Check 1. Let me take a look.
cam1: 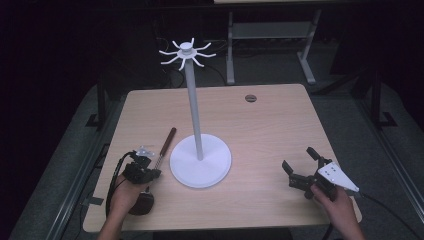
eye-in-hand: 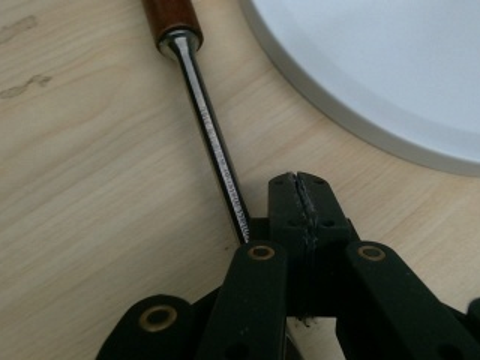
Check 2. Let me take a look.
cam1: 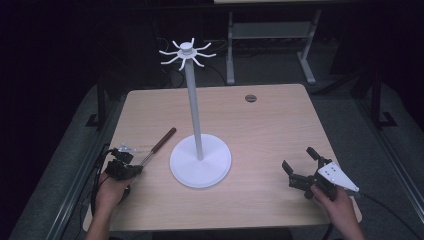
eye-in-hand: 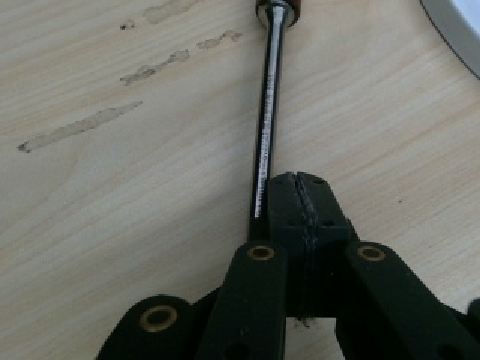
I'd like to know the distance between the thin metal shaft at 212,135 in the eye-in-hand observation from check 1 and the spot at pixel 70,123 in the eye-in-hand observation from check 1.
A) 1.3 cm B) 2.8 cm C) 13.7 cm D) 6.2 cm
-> D
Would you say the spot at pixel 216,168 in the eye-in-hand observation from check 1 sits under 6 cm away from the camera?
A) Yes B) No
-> B
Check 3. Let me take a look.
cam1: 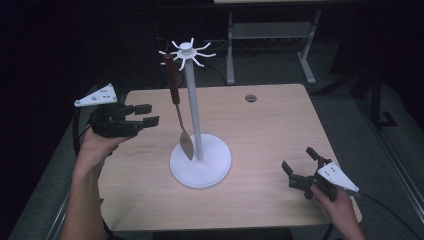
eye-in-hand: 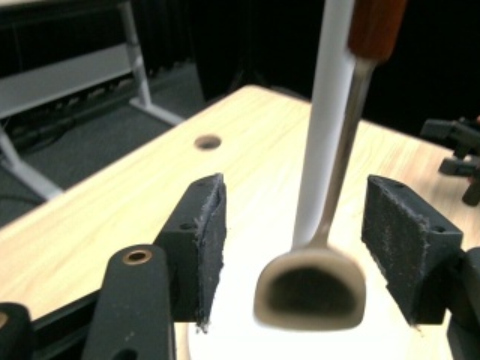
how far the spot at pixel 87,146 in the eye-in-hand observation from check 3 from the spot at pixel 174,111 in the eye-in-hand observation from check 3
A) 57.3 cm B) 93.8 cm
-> A
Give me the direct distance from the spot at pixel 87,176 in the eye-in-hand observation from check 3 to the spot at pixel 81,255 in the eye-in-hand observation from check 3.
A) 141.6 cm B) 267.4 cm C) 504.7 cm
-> A
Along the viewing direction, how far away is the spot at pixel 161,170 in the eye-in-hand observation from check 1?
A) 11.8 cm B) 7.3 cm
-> A
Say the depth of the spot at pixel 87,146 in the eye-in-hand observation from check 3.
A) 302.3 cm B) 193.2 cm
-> B
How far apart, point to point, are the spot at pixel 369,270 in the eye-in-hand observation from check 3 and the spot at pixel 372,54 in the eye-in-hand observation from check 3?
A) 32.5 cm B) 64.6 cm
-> A
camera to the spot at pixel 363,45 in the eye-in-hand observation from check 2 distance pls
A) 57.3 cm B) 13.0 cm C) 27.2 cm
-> B
